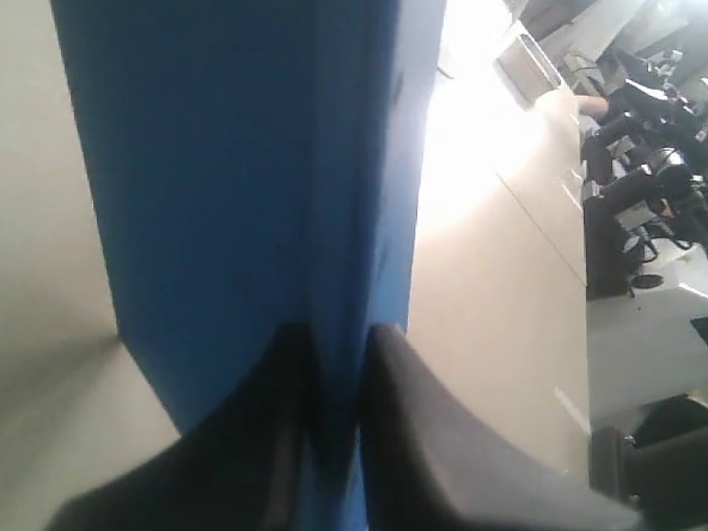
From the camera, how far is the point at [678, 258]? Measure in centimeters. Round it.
142 cm
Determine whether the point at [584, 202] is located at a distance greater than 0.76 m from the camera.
yep
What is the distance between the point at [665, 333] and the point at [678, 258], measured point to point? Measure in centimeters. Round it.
18 cm
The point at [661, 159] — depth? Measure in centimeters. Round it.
115 cm
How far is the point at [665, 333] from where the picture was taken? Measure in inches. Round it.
57 in
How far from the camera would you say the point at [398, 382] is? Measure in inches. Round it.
4 in
